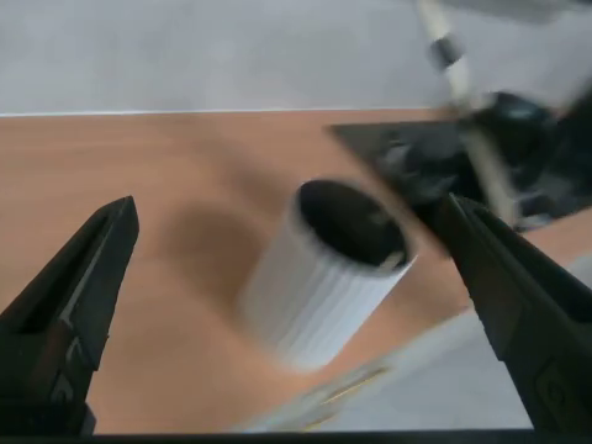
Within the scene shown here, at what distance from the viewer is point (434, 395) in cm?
154.9

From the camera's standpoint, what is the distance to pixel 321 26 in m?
0.882

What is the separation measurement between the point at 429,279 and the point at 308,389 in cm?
35.7

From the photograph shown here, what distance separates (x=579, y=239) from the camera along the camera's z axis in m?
1.020

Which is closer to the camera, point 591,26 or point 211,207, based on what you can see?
point 211,207

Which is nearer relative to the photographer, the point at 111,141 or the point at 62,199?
the point at 62,199

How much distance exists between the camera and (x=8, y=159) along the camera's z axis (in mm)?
564

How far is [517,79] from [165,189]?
132.1 centimetres

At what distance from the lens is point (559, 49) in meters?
1.422

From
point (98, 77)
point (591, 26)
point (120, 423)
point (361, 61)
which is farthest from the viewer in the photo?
point (591, 26)

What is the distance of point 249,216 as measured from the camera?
2.237 feet

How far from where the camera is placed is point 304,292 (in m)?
0.417

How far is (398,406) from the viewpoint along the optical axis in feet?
4.765

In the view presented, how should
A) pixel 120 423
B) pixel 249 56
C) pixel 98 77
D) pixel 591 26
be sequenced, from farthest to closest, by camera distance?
pixel 591 26, pixel 249 56, pixel 98 77, pixel 120 423

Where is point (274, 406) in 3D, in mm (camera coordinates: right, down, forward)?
(-25, 218, 466)

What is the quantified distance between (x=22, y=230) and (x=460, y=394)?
164.7cm

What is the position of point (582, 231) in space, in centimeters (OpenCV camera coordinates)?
(72.6, 2.4, 105.8)

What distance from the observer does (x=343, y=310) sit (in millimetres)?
420

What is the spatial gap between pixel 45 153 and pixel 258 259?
383 mm

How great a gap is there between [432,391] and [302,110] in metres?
1.186

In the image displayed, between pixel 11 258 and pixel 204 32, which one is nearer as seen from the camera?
pixel 11 258

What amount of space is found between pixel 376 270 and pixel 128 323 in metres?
0.300

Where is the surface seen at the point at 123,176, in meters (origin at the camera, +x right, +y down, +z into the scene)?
(-0.283, -0.075, 0.632)
